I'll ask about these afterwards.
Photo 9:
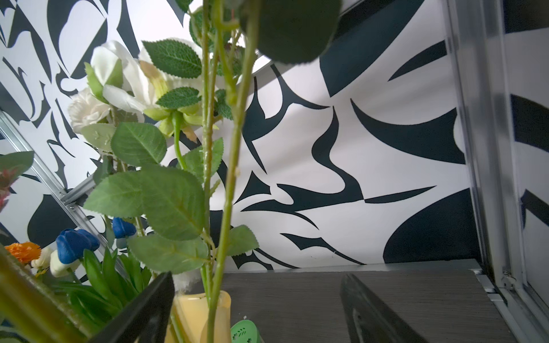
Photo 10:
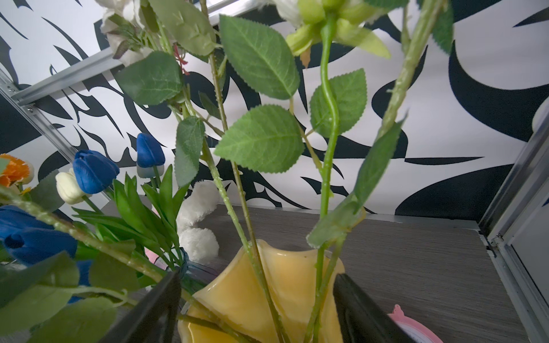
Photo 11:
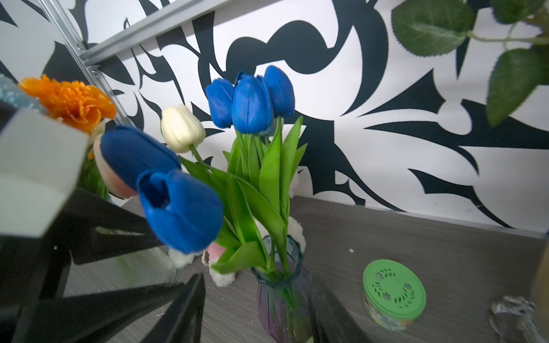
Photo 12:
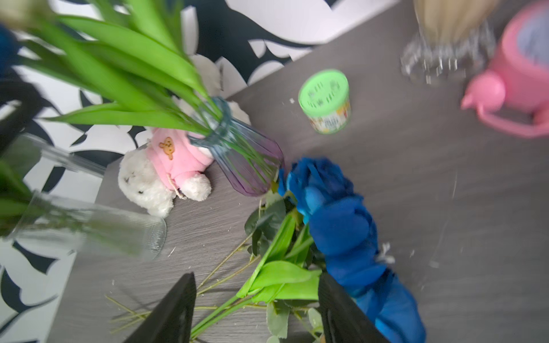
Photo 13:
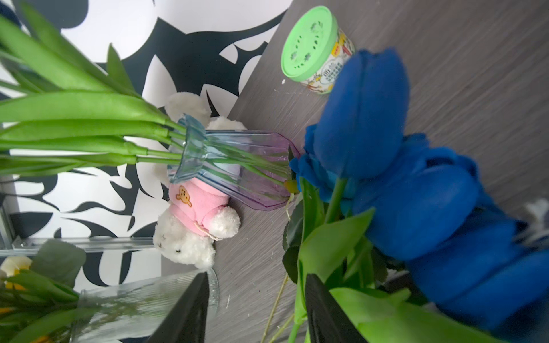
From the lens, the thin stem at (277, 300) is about 24.1 centimetres away.
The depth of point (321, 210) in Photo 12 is 15.4 centimetres.
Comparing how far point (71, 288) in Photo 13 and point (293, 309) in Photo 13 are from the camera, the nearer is point (293, 309) in Photo 13.
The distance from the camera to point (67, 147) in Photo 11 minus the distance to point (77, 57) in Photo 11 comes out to -49.1 centimetres.
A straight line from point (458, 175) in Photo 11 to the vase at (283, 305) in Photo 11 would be 35.6 centimetres long.
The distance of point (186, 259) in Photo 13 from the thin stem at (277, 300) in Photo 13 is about 21.1 centimetres.
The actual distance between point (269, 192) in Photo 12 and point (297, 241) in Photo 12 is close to 9.1 centimetres.
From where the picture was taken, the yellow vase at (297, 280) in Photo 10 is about 17.0 centimetres away.
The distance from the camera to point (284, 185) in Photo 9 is 40.3 centimetres.
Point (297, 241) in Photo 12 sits 18.5 centimetres from the camera.
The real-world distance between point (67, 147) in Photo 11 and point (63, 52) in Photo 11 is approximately 76.5 centimetres.
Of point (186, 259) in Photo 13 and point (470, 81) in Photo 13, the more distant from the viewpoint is point (186, 259) in Photo 13.
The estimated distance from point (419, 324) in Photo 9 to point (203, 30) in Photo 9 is 41.6 centimetres.
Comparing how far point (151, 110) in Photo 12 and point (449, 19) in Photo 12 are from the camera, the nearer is point (151, 110) in Photo 12.
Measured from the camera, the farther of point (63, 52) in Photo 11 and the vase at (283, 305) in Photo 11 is point (63, 52) in Photo 11.
